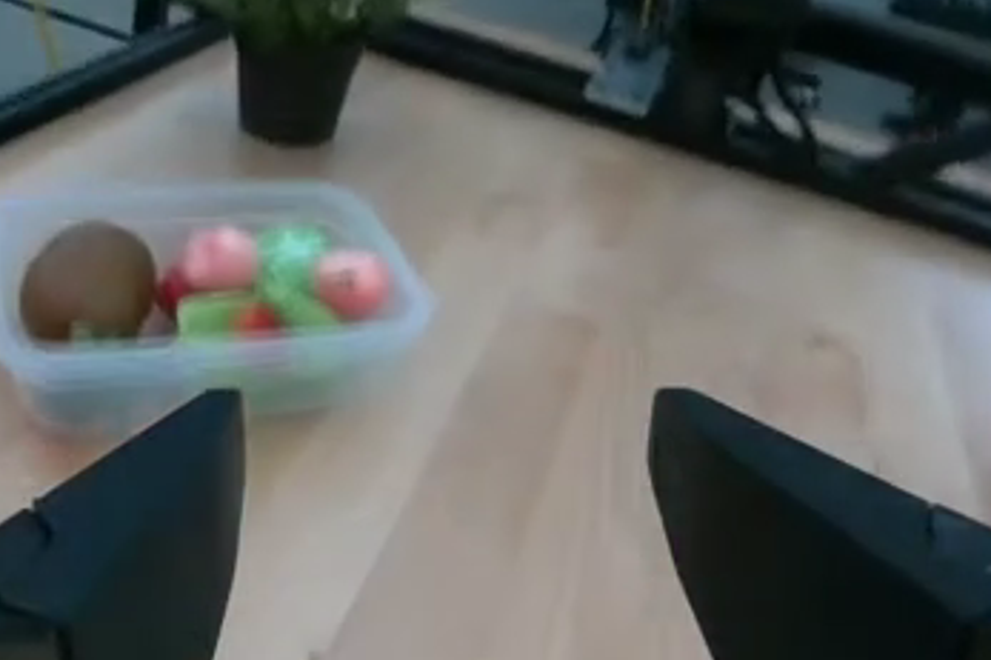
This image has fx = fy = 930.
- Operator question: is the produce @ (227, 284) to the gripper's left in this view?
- yep
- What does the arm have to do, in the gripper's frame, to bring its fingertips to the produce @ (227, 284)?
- left 71 millimeters, down 77 millimeters, forward 260 millimeters
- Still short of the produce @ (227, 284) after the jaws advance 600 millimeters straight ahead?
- nope
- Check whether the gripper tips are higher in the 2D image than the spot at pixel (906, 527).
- yep
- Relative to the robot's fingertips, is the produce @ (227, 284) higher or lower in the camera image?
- higher
